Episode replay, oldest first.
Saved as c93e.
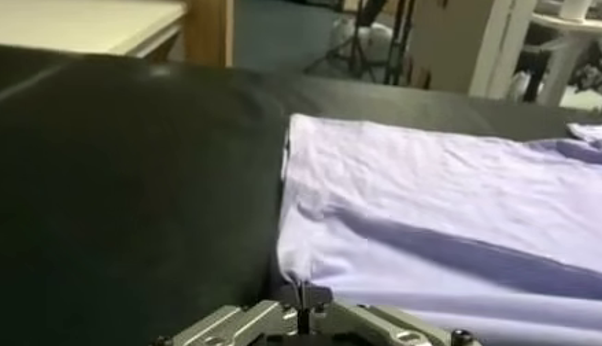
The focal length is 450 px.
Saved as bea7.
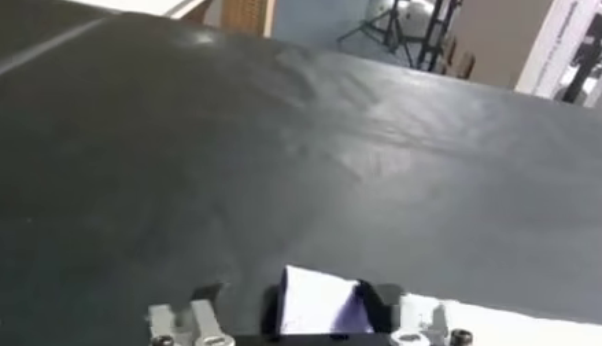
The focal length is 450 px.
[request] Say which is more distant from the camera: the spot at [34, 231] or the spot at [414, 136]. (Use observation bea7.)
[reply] The spot at [414, 136].
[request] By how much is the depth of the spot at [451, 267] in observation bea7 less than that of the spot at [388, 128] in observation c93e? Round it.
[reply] 19 cm.
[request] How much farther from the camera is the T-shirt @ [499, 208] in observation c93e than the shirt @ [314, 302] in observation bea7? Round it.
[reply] 11 cm.
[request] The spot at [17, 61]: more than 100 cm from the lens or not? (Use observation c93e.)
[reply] No.
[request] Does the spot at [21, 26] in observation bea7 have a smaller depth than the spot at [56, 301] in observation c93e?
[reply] No.
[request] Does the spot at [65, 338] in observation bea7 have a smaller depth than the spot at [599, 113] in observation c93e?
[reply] Yes.
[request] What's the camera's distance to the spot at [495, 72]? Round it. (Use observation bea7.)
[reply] Approximately 140 cm.
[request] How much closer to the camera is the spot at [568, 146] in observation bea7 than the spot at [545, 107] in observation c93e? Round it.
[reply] 16 cm.
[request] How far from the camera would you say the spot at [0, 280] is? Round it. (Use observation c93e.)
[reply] Approximately 24 cm.
